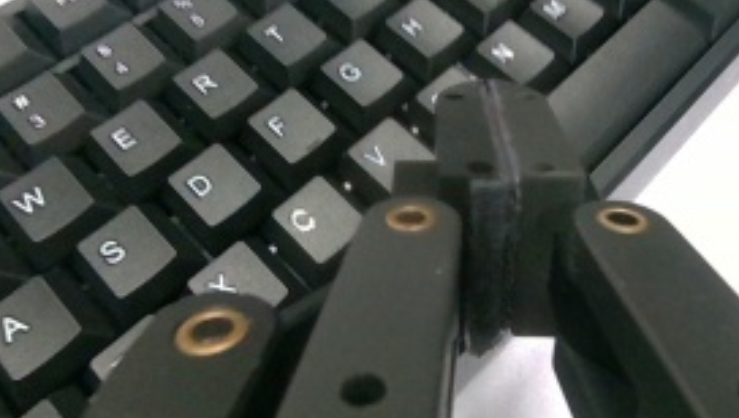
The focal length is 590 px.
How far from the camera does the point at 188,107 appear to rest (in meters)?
0.126

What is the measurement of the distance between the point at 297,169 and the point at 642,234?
69 millimetres

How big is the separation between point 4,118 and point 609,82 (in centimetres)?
12.5

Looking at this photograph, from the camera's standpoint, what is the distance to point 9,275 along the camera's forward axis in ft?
0.368

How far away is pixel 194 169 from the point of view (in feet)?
0.385

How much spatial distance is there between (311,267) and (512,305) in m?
0.042

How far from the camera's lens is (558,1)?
0.434 feet

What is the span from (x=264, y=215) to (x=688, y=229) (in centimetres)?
9.3

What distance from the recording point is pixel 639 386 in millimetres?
55

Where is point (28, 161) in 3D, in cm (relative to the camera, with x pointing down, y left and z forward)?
(-0.9, 6.6, 12.4)

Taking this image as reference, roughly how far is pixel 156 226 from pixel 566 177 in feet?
0.247

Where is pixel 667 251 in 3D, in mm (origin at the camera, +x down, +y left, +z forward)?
(5, -35, 65)

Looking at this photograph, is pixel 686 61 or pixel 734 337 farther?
pixel 686 61

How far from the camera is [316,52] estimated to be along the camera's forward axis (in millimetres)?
130

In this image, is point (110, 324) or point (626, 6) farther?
point (626, 6)

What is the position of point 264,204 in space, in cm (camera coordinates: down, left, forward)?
(-0.1, 2.0, 11.7)

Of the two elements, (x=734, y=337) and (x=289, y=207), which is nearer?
(x=734, y=337)

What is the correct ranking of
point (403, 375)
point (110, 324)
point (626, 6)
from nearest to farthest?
point (403, 375)
point (110, 324)
point (626, 6)

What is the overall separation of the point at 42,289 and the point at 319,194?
0.050m

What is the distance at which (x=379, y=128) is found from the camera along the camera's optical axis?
12.0 centimetres

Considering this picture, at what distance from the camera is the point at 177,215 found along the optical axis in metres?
0.118

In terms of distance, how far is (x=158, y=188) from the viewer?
12.2 cm

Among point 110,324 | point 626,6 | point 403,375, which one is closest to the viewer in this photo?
point 403,375
